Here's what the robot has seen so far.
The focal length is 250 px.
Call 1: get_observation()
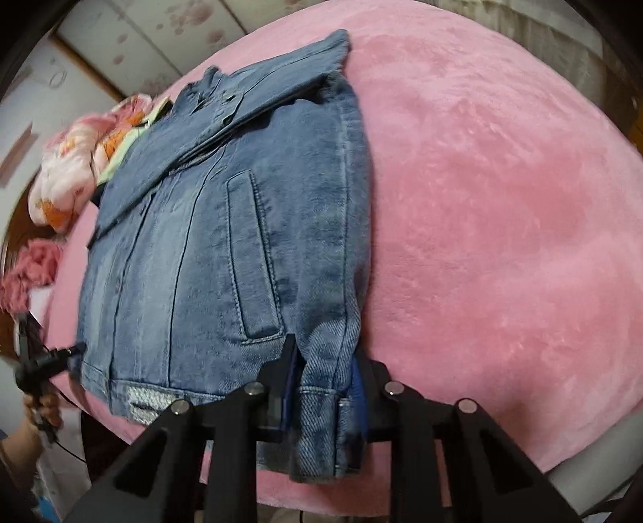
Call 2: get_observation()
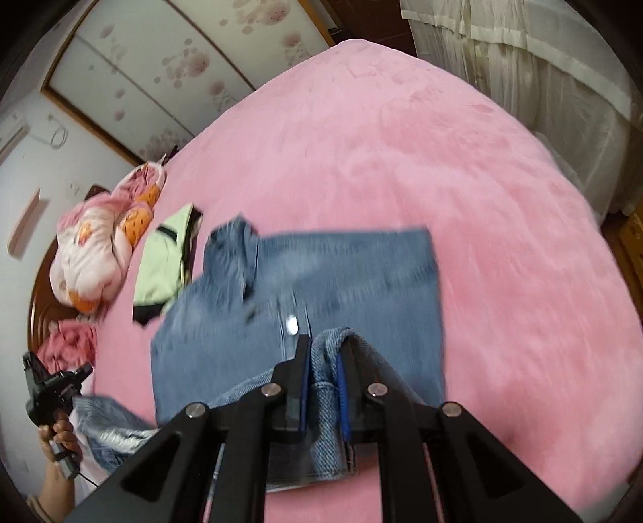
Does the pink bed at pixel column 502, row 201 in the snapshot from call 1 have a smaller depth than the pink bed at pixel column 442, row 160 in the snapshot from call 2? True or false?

true

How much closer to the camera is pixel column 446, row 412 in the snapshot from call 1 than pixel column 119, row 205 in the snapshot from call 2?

80.1 cm

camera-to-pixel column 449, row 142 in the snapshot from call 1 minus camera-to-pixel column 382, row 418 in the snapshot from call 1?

approximately 5.6 cm

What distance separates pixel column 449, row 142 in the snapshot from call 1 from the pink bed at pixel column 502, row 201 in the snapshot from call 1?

approximately 5.2 cm

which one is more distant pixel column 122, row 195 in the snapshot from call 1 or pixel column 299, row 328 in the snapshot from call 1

pixel column 122, row 195 in the snapshot from call 1

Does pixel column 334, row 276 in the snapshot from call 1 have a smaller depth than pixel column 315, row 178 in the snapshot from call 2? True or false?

true

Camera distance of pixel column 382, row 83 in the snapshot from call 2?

approximately 45.9 cm

